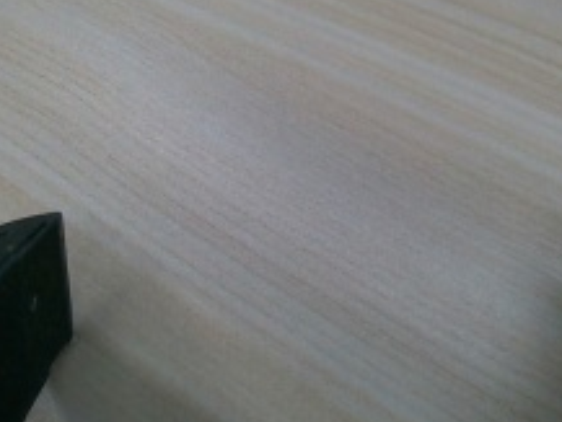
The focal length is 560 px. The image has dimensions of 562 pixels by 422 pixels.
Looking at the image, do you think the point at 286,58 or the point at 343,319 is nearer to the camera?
the point at 343,319

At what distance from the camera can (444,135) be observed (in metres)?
0.12

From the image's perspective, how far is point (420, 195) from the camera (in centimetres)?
11.2

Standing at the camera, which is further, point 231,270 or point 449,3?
point 449,3

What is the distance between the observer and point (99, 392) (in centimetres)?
9.6

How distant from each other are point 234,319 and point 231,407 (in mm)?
15

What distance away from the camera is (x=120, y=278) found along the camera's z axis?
104mm

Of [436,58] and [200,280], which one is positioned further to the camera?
[436,58]

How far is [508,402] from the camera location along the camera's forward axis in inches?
3.76

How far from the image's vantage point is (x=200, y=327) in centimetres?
10.1

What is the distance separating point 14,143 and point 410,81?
0.09m

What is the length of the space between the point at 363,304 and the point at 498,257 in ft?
0.09

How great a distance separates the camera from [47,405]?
0.10m

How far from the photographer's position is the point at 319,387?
0.10 meters

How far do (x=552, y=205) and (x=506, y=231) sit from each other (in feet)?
0.04

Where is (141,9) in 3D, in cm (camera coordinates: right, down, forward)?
(-3.3, -4.8, 13.1)

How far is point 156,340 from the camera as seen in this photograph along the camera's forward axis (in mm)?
99

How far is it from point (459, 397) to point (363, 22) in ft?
0.28

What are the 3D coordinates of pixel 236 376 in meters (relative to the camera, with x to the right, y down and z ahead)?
(-0.008, 0.028, 0.097)

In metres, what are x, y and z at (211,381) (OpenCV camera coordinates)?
(-0.012, 0.029, 0.097)

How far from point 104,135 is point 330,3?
0.06m
